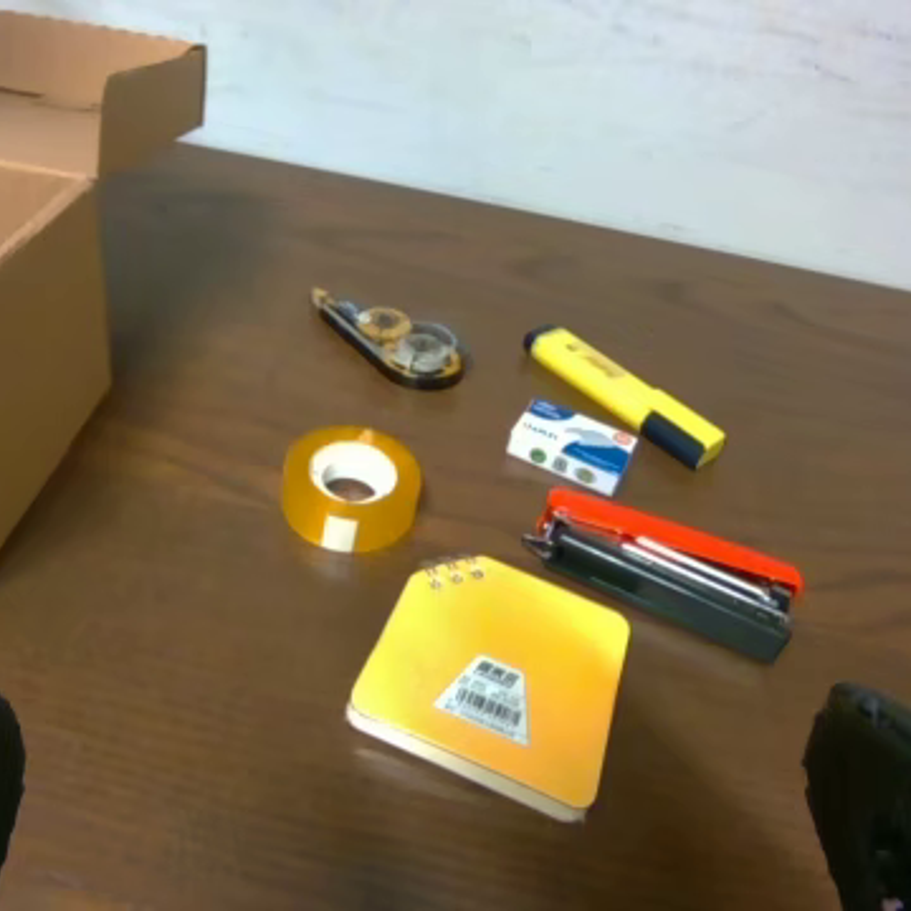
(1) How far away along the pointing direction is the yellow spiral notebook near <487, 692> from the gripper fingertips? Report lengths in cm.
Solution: 13.7 centimeters
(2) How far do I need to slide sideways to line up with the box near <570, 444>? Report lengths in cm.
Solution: 7.3 centimeters to the right
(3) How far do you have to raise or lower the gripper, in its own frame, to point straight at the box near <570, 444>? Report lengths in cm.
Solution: 7.8 centimeters down
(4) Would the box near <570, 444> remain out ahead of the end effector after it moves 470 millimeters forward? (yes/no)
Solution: no
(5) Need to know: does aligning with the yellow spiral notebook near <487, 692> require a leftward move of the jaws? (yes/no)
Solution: no
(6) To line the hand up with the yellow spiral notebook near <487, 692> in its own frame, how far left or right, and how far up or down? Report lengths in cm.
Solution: 2.7 centimeters to the right, 10.9 centimeters down
